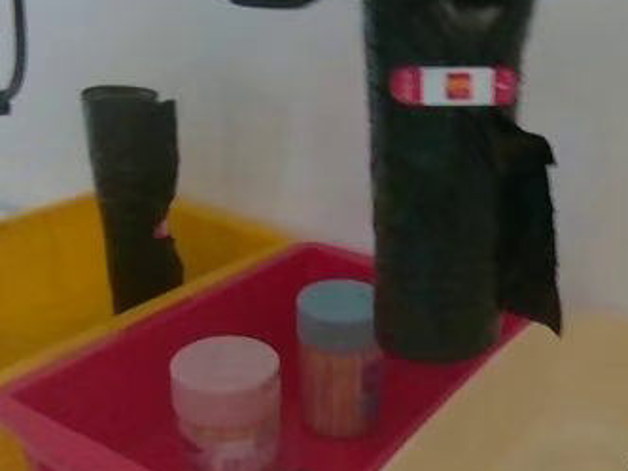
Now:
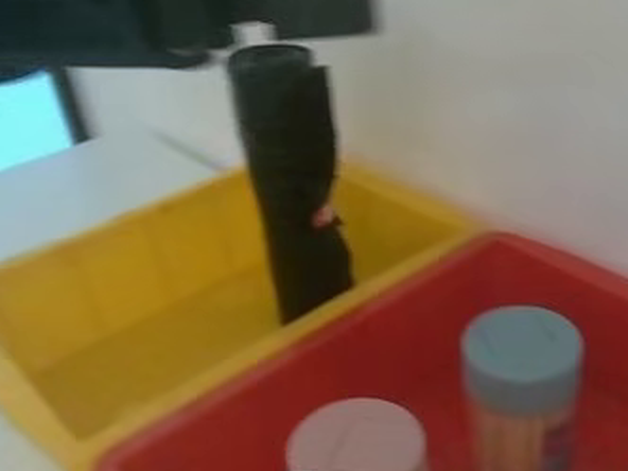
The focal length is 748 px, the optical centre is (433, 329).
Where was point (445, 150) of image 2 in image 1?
[267, 179]
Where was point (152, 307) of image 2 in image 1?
out of view
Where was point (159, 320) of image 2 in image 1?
out of view
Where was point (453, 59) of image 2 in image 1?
[277, 106]
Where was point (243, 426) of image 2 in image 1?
[109, 380]
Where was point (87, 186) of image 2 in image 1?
out of view
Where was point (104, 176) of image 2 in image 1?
out of view
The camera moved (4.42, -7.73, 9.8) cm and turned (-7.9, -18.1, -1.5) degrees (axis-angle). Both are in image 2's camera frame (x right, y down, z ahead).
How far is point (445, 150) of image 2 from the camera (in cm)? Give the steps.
In image 1: (267, 179)
Lens distortion: small
Without the rotation = (267, 179) rotated by (7.9, 18.1, 1.5) degrees = (510, 70)
Shift in y = 70 - 150 = -80 px
Pixels from centre = 70 - 329 = -259 px
Depth = (focal length × move down - pixels from centre × move ahead) / shift = (748 × (-7.73) - (-259) × 9.8) / (-80) = (-5782.04 - (-2538.2)) / (-80) = -3243.84 / (-80) = 40.5 cm
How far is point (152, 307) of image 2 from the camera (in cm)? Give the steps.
In image 1: out of view, so can't triangulate
Depth by eye ≈ 48.3 cm
